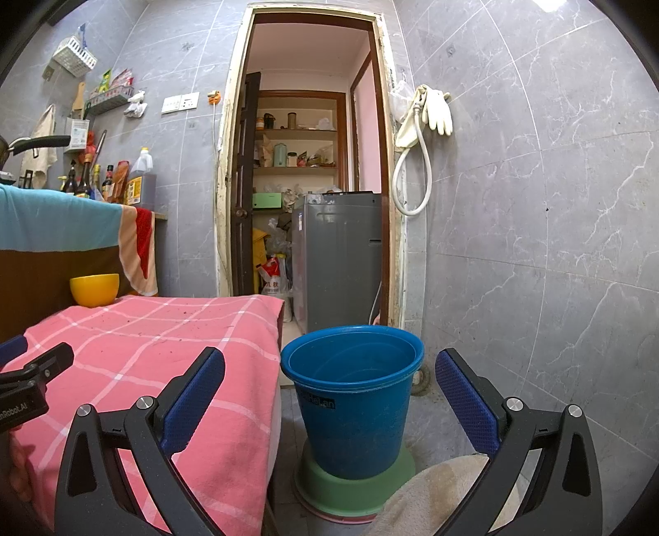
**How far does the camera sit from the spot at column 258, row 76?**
151.7 cm

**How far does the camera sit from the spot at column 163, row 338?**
28.0 cm

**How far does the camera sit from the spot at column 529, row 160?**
44.2 cm

